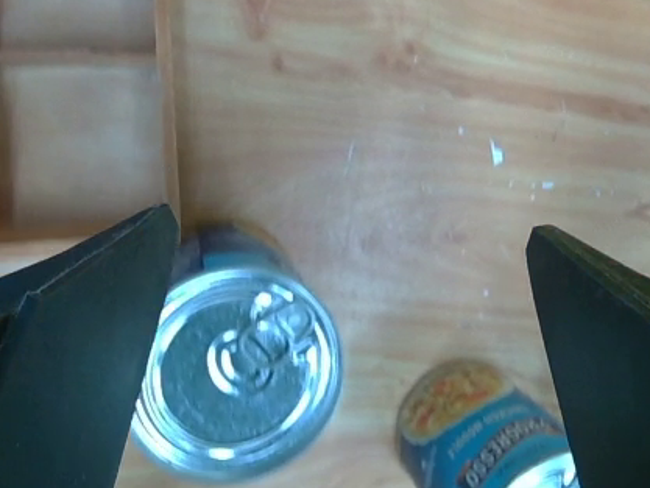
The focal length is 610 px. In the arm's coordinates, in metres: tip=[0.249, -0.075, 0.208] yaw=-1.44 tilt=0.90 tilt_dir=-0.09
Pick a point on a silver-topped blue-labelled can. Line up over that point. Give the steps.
Silver-topped blue-labelled can: at (487, 459)
Where the gripper would land: (259, 184)
Error right in the picture ≈ 0.101 m
Error up in the picture ≈ -0.125 m
Picture right, in the arm's axes = (cos(yaw), sin(yaw)) = (cos(-1.44), sin(-1.44)) = (0.130, -0.991)
Picture up, in the arm's axes = (-sin(yaw), cos(yaw)) = (0.991, 0.130)
Move = error right × picture right + error up × picture up = 0.101 × (0.130, -0.991) + (-0.125) × (0.991, 0.130) = (-0.111, -0.116) m
Goal = tip + move = (0.249, -0.075) + (-0.111, -0.116) = (0.138, -0.191) m
Distance to move = √((-0.111)² + (-0.116)²) = 0.161 m
Lined up before the move (within 0.02 m)? 0.161 ≥ 0.02, so no
